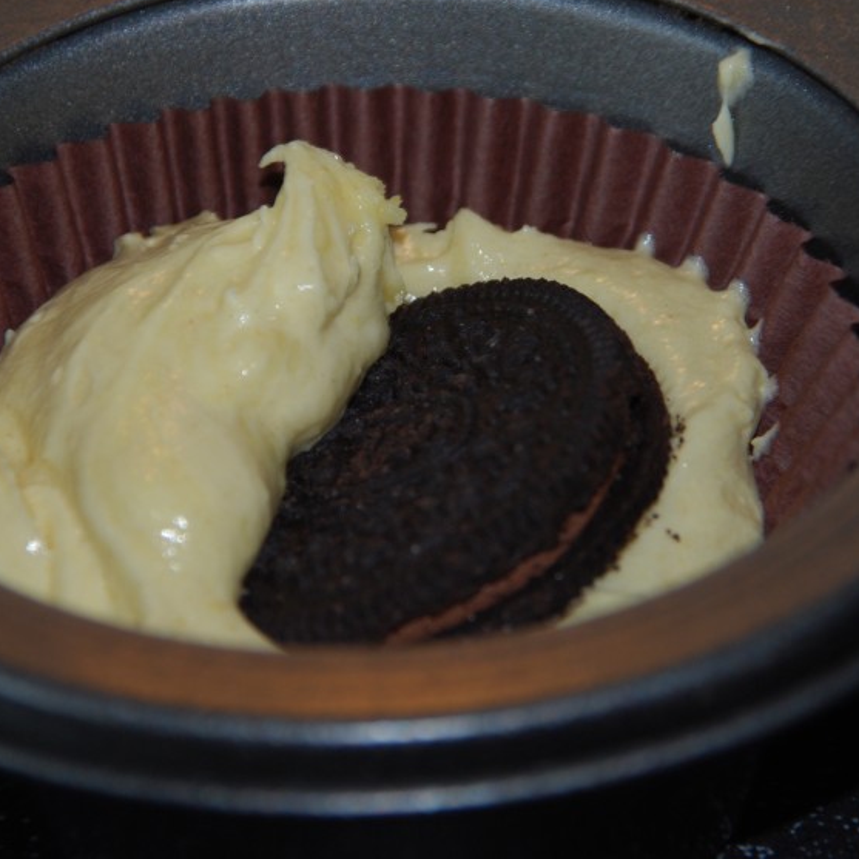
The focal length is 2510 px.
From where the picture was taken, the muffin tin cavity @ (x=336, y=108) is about 0.182 m away.
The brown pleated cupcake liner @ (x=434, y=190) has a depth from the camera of 0.186 m.
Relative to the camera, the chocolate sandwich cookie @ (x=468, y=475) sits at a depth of 0.153 m.
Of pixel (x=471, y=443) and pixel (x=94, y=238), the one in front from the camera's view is pixel (x=471, y=443).
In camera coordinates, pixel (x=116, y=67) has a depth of 0.179 m.
